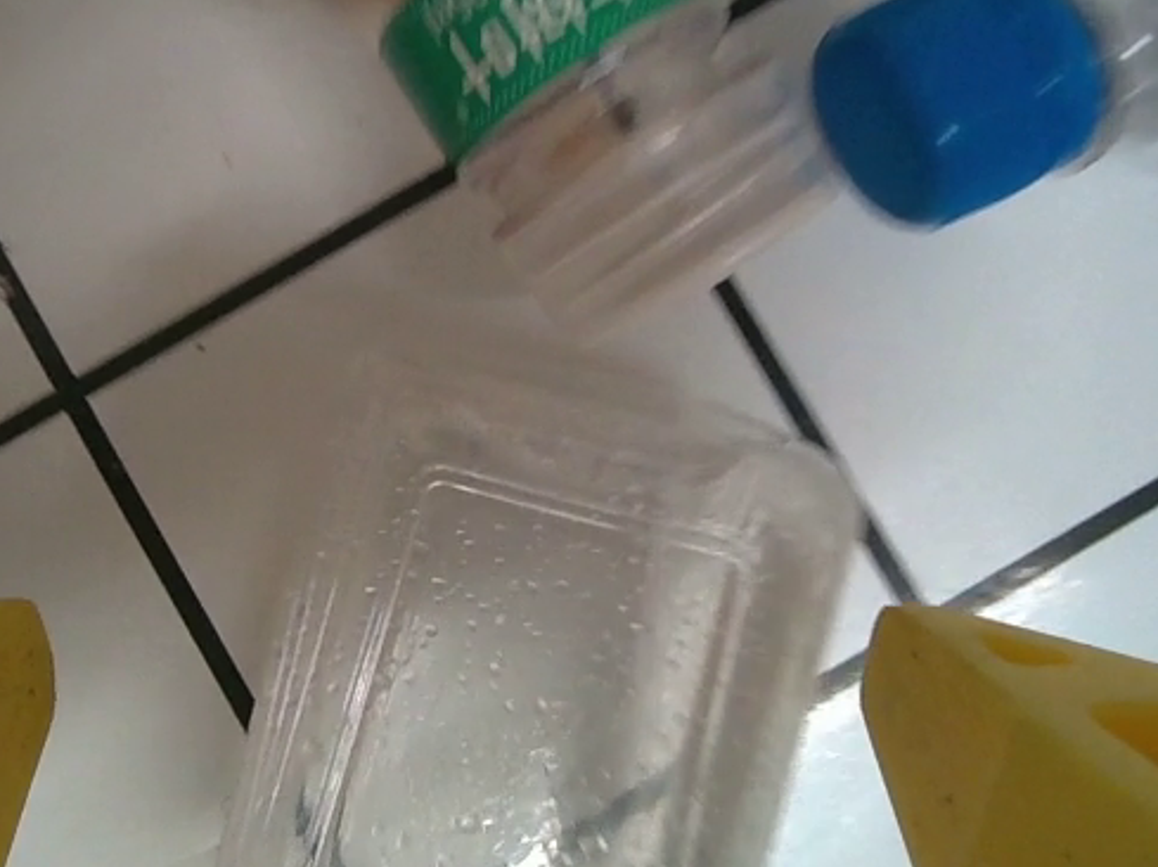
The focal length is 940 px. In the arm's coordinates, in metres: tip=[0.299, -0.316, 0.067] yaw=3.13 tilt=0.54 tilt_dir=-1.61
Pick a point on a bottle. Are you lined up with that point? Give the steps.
Bottle: pixel (998, 76)
Going straight down, the gripper lands at: (448, 551)
Error right in the picture ~ 0.062 m
Error up in the picture ~ 0.062 m
Picture right, in the arm's axes = (cos(yaw), sin(yaw)) = (cos(3.13), sin(3.13)) = (-1.000, 0.012)
Picture up, in the arm's axes = (-sin(yaw), cos(yaw)) = (-0.012, -1.000)
Move = error right * picture right + error up * picture up = 0.062 * (-1.000, 0.012) + 0.062 * (-0.012, -1.000) = (-0.063, -0.061) m
Target = tip + move = (0.299, -0.316) + (-0.063, -0.061) = (0.236, -0.377) m
Distance to move = sqrt((-0.063)**2 + (-0.061)**2) = 0.088 m
Lined up (within 0.02 m)? 0.088 >= 0.02, so no
